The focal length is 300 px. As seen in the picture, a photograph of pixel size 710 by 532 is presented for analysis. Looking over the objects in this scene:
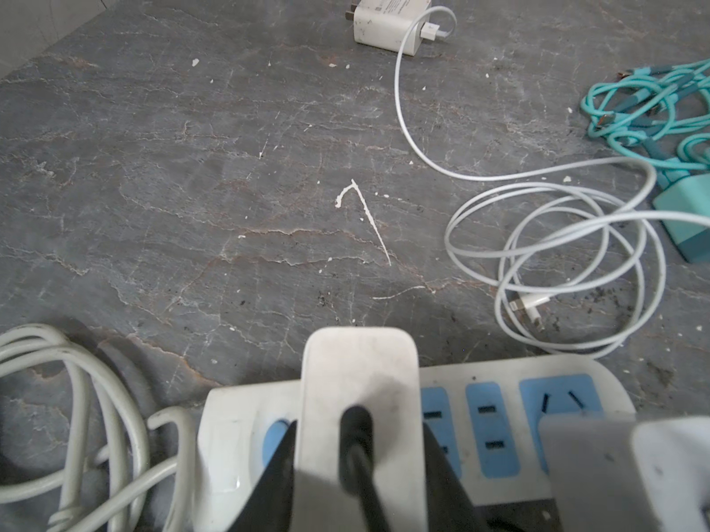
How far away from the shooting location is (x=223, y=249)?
7.87 inches

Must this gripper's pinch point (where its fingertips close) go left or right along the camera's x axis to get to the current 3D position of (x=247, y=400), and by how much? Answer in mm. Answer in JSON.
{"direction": "left", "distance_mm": 49}

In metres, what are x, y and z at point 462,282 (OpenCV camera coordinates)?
(0.066, 0.010, 0.183)

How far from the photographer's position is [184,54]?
289 millimetres

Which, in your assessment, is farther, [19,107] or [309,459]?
[19,107]

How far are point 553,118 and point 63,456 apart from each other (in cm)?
37.7

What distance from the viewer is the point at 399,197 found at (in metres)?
0.211

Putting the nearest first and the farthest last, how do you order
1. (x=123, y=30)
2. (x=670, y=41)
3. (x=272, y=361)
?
(x=272, y=361)
(x=670, y=41)
(x=123, y=30)

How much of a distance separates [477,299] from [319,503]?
141 mm

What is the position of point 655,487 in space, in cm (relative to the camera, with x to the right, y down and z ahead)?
(7.7, 5.3, 7.4)

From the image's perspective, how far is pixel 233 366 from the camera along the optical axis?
0.169 metres

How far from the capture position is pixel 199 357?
17.2cm

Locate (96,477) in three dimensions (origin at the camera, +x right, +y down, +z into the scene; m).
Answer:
(-0.128, 0.098, 0.151)

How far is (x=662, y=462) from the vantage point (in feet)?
0.248

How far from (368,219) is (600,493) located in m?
0.163

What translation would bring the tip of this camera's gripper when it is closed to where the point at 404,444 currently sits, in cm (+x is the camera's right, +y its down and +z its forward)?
(1.1, -0.9, -2.1)

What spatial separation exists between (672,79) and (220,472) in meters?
0.392

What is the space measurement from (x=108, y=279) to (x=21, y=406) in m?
0.074

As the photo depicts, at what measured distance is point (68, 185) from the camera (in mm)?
229

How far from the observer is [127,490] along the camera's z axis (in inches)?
5.36

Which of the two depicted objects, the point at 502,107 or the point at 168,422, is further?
the point at 502,107

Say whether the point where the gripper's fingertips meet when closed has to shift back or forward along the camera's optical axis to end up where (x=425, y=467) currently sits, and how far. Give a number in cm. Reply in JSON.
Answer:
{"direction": "back", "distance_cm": 2.2}

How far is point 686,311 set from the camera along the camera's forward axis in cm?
16.9

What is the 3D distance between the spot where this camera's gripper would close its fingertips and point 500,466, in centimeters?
6.7

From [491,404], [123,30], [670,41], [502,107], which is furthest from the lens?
[123,30]

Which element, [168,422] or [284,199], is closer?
[168,422]

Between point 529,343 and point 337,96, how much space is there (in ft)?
0.750
